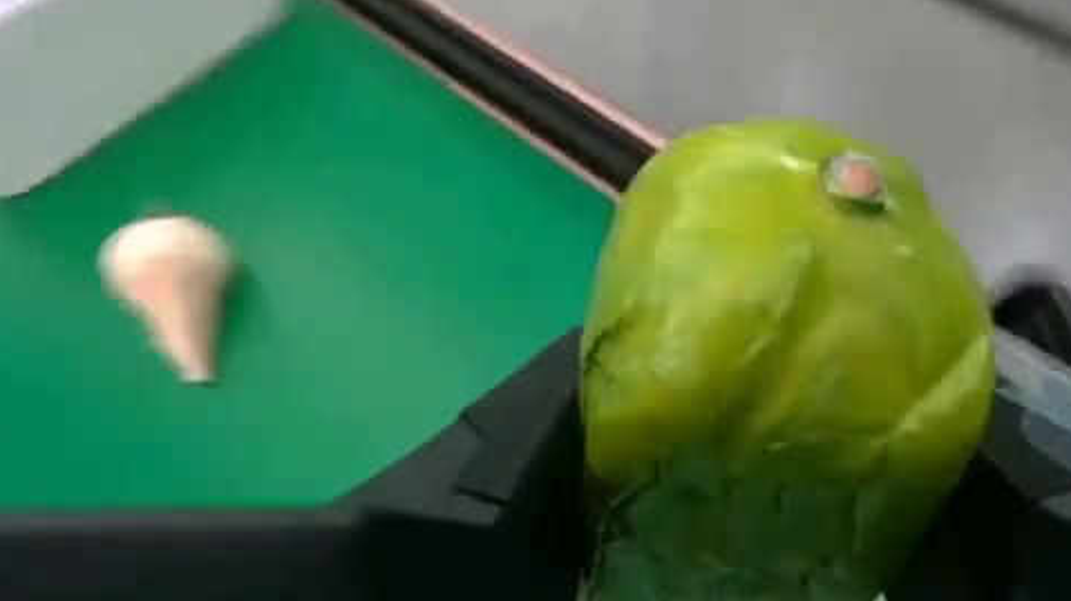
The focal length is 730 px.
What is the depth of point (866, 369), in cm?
6.4
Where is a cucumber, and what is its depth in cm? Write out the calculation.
Location: (783, 383)
Opposite edges: (581, 376), (993, 386)
Span in the image = √((993 − 581)² + (386 − 376)²) = 412 px
True span ≈ 4.0 cm
Distance from the camera = focal length × true span ÷ span in the image = 730 × 4.0 ÷ 412 = 7.1 cm
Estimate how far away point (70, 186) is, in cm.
35.2
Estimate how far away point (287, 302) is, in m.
0.32
